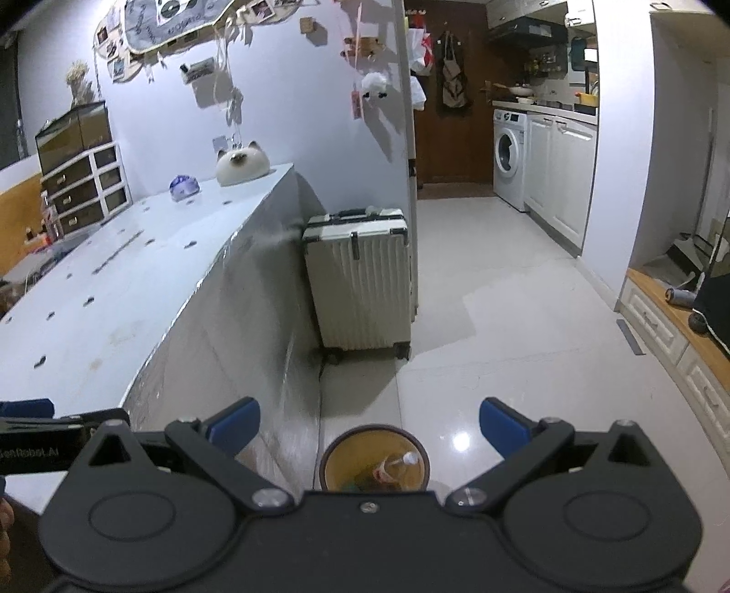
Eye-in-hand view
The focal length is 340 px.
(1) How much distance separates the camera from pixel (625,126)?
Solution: 1.055 m
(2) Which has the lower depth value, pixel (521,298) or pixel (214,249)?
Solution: pixel (214,249)
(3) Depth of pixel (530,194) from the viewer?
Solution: 2.279 m
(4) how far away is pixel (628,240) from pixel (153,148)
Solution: 2.109 m
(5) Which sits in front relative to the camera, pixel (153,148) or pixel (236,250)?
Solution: pixel (236,250)
